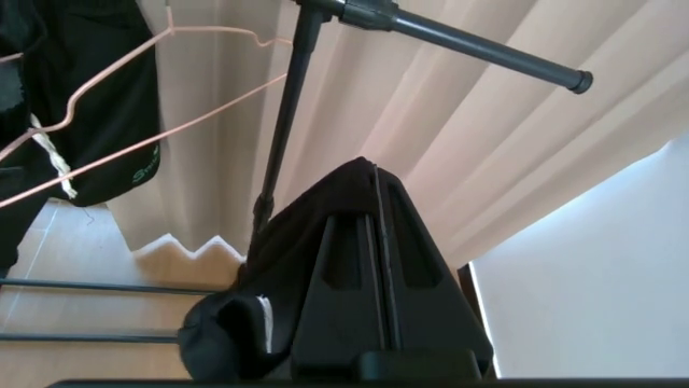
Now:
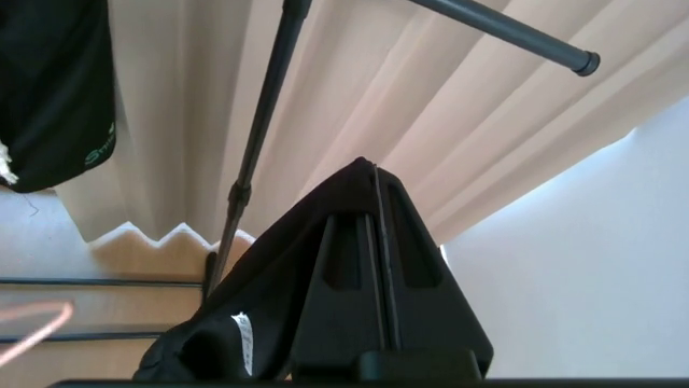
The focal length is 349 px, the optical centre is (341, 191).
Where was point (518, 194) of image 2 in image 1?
[545, 211]
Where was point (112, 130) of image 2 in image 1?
[156, 152]
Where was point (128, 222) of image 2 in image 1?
[168, 234]
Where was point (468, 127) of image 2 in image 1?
[487, 145]
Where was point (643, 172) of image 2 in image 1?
[676, 189]
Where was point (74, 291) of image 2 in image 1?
[121, 296]
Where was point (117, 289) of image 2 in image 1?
[157, 296]
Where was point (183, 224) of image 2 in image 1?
[217, 237]
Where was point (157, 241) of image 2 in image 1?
[194, 252]
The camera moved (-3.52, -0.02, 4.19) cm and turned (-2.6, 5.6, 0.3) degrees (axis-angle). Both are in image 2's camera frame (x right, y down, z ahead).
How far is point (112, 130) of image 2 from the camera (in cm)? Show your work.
Match in image 1: (156, 152)
Lens distortion: small
Corrected for the turn = (156, 152) rotated by (2.6, -5.6, -0.3) degrees = (108, 134)
Shift in x = 108 - 112 = -4 px, too small to triangulate
Depth: about 66.7 cm
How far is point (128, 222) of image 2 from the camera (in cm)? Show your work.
Match in image 1: (168, 234)
Lens distortion: small
Corrected for the turn = (168, 234) rotated by (2.6, -5.6, -0.3) degrees = (124, 221)
Shift in x = 124 - 128 = -4 px, too small to triangulate
Depth: about 116.9 cm
